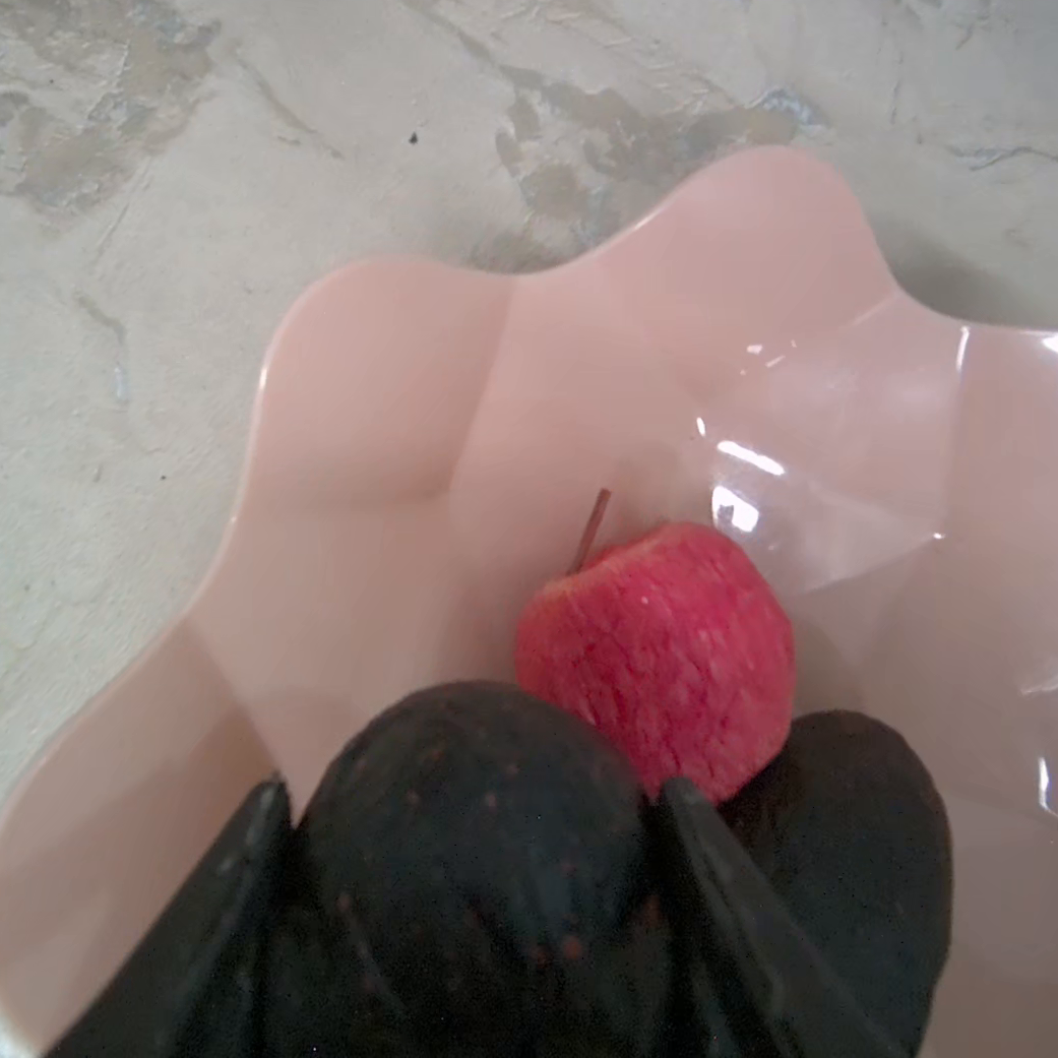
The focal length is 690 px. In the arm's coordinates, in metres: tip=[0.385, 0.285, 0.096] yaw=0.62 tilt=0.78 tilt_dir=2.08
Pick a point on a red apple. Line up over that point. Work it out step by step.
Red apple: pixel (654, 640)
Spot straight below the gripper: (462, 832)
Offset right in the picture ≈ 0.038 m
Offset up in the picture ≈ 0.024 m
Picture right, in the arm's axes = (cos(yaw), sin(yaw)) = (cos(0.62), sin(0.62)) = (0.814, 0.581)
Picture up, in the arm's axes = (-sin(yaw), cos(yaw)) = (-0.581, 0.814)
Move = offset right × picture right + offset up × picture up = 0.038 × (0.814, 0.581) + 0.024 × (-0.581, 0.814) = (0.017, 0.042) m
Goal = tip + move = (0.385, 0.285) + (0.017, 0.042) = (0.402, 0.327) m
Length of the move = √(0.017² + 0.042²) = 0.045 m
Lined up to begin with (within 0.02 m)? 0.045 ≥ 0.02, so no
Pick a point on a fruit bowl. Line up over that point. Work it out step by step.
Fruit bowl: pixel (972, 488)
Spot straight below the gripper: (462, 832)
Offset right in the picture ≈ 0.128 m
Offset up in the picture ≈ 0.059 m
Picture right, in the arm's axes = (cos(yaw), sin(yaw)) = (cos(0.62), sin(0.62)) = (0.814, 0.581)
Picture up, in the arm's axes = (-sin(yaw), cos(yaw)) = (-0.581, 0.814)
Move = offset right × picture right + offset up × picture up = 0.128 × (0.814, 0.581) + 0.059 × (-0.581, 0.814) = (0.070, 0.122) m
Goal = tip + move = (0.385, 0.285) + (0.070, 0.122) = (0.455, 0.407) m
Length of the move = √(0.070² + 0.122²) = 0.141 m
Lined up to begin with (within 0.02 m)? 0.141 ≥ 0.02, so no
